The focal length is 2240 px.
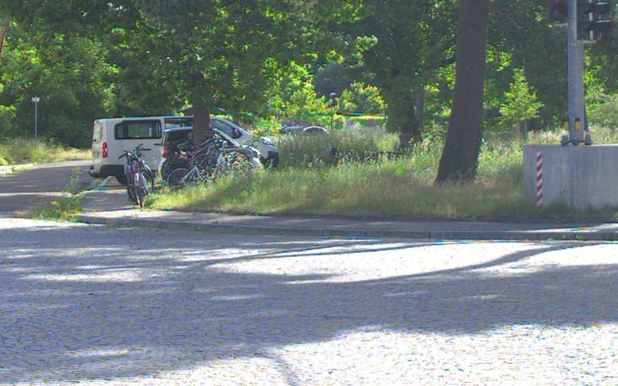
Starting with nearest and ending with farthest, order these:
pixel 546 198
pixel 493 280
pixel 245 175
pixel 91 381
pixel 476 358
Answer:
pixel 91 381 < pixel 476 358 < pixel 493 280 < pixel 546 198 < pixel 245 175

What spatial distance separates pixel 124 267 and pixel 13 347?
8252 mm

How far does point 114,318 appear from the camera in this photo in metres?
17.5

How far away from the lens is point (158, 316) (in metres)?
17.7

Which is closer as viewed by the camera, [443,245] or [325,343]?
[325,343]

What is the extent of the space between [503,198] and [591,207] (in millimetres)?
1962

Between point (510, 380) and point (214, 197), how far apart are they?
26.0 meters

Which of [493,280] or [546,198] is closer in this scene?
[493,280]

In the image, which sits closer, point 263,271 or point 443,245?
point 263,271

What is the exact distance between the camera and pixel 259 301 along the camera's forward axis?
1912cm

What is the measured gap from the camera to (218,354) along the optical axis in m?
14.7

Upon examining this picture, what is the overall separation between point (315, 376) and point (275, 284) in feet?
25.1

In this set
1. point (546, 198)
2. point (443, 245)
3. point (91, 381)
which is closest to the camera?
point (91, 381)

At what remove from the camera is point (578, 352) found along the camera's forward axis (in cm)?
1493

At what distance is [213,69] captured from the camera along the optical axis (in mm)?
51977

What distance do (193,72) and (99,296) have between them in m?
32.6

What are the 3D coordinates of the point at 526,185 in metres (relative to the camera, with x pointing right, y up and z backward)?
(3.84, 0.14, -39.77)

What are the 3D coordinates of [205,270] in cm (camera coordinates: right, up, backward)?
(-106, -80, -2316)

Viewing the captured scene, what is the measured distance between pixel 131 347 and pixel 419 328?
2.47 m

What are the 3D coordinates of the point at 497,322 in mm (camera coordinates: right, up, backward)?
(1435, -977, -17099)

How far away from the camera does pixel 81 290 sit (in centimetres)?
2052

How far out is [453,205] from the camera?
34.1 meters

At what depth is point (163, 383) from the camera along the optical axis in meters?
13.1
